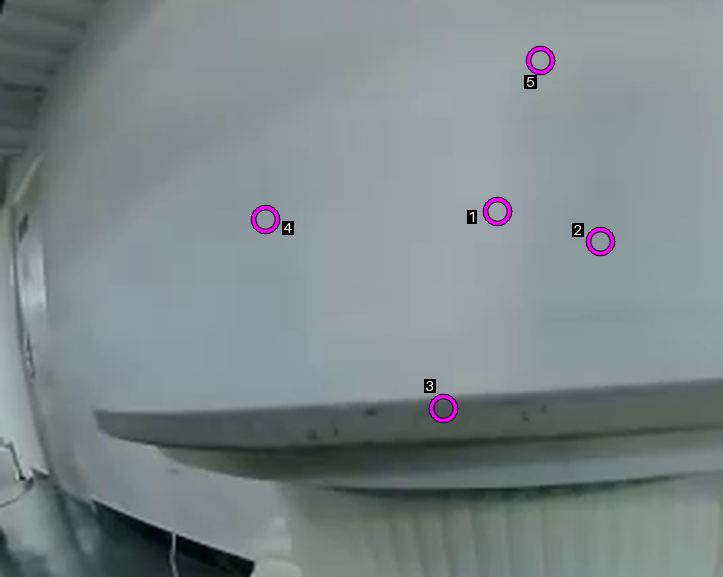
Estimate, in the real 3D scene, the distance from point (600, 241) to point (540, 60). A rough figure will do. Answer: approx. 333 mm
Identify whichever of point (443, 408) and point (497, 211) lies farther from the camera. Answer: point (497, 211)
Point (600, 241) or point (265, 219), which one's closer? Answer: point (600, 241)
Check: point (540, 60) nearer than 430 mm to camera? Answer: nope
